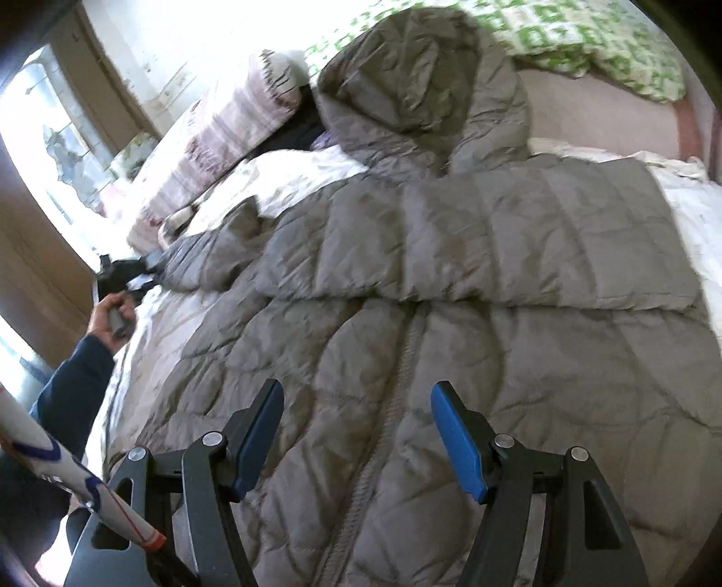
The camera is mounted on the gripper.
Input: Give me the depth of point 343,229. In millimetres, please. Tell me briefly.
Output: From the lens, point 343,229 is about 237 millimetres away.
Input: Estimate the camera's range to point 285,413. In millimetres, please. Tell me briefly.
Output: The z-distance from the camera to point 285,413 is 175 millimetres.
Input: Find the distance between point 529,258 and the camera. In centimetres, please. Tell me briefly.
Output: The estimated depth of point 529,258 from the camera is 16 centimetres.
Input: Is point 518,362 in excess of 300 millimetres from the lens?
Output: No.
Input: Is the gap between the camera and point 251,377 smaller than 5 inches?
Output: No.
